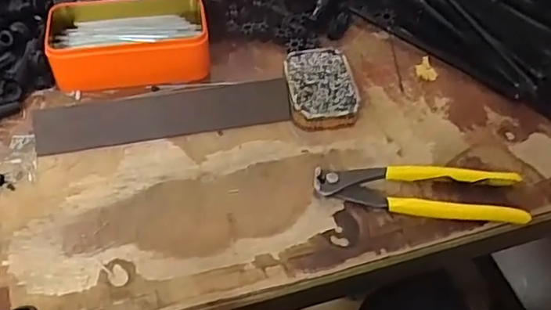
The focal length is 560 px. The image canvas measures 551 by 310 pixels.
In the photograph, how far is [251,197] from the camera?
45.7cm

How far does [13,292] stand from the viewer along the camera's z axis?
0.395m

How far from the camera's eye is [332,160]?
48.3 cm

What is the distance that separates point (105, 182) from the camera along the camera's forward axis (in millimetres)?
460

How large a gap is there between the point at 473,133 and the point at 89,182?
333mm

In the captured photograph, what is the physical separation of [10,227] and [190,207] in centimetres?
13.6

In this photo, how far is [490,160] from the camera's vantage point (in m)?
0.478

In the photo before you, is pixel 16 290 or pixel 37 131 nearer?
pixel 16 290

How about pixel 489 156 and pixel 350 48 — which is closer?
pixel 489 156

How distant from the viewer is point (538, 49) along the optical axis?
529 millimetres

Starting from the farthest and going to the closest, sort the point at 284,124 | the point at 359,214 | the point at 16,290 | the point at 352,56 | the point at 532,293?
the point at 532,293 > the point at 352,56 > the point at 284,124 > the point at 359,214 > the point at 16,290

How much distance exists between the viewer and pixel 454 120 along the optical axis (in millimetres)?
515

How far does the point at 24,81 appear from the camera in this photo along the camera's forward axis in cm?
51.3

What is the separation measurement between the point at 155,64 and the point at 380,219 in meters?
0.244

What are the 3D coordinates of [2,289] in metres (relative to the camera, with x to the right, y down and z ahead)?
(-0.192, 0.095, 0.398)

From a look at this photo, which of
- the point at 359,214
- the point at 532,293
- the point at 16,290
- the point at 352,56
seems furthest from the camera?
the point at 532,293

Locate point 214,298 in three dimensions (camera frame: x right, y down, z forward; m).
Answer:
(-0.043, 0.102, 0.400)

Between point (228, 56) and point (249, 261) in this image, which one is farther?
point (228, 56)

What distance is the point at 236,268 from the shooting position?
1.362ft

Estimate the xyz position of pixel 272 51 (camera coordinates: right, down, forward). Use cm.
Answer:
(-0.3, -10.5, 57.0)

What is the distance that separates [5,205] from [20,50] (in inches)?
6.22

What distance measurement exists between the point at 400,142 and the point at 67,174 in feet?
0.929

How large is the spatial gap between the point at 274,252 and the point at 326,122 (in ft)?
0.426
